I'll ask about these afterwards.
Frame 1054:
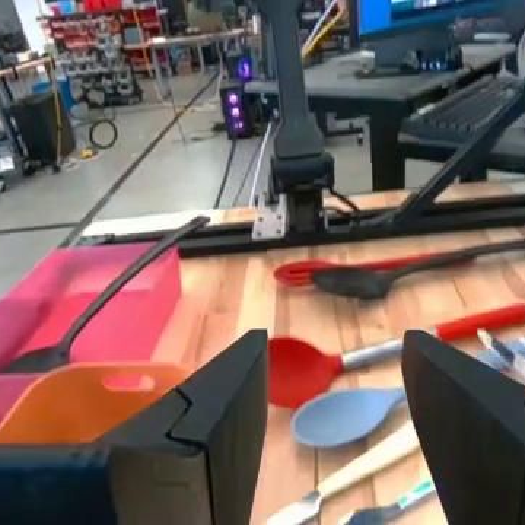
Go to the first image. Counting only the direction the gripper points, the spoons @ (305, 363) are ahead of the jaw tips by 12.0 inches.
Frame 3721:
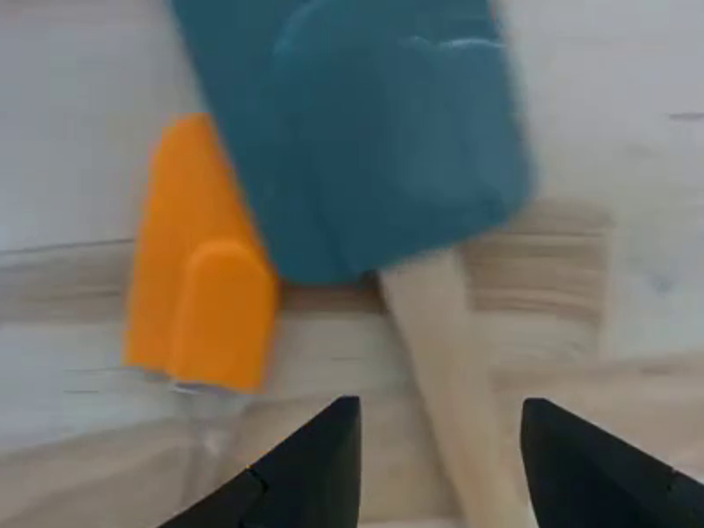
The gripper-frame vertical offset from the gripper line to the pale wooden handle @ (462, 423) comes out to 0.8 inches down.
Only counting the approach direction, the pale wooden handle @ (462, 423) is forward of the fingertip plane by 1.4 inches.
